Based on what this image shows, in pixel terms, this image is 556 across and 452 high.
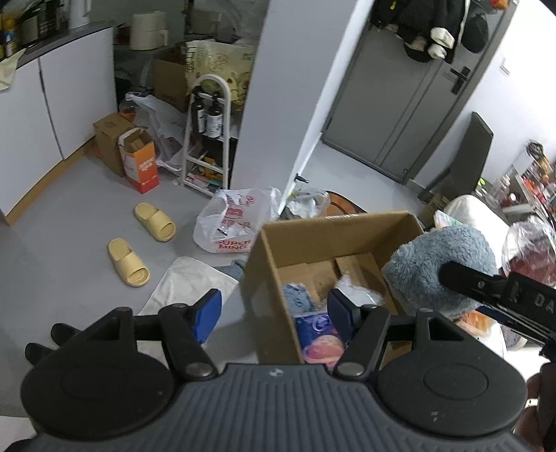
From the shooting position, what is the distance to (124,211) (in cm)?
109.3

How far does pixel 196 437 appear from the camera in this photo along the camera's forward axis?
3.8 cm

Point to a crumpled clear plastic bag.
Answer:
(358, 292)

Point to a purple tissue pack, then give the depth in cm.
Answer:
[321,335], 23.4 cm

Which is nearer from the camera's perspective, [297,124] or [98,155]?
[297,124]

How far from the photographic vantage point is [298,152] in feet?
3.070

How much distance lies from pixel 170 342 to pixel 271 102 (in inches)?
34.84

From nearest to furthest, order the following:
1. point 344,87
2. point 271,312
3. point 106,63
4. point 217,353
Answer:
point 271,312 < point 217,353 < point 106,63 < point 344,87

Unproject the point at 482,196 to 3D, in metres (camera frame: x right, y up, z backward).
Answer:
(1.293, 0.223, -1.223)

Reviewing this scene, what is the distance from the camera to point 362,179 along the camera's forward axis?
5.547ft

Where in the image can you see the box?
(267, 278)

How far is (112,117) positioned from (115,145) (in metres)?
0.234

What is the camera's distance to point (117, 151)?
104.5 centimetres

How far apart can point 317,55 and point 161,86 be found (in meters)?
1.032

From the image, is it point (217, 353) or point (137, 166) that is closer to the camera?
point (217, 353)

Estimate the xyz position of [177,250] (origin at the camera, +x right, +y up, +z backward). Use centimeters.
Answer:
(-42.2, -7.6, -105.3)

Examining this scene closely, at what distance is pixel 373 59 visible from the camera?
1266 mm

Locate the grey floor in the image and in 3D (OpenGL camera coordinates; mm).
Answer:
(70, 225), at (-1003, 32, -972)

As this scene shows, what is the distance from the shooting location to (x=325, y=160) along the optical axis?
1705 millimetres

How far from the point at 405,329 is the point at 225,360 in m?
0.212

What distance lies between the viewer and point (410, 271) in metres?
0.175
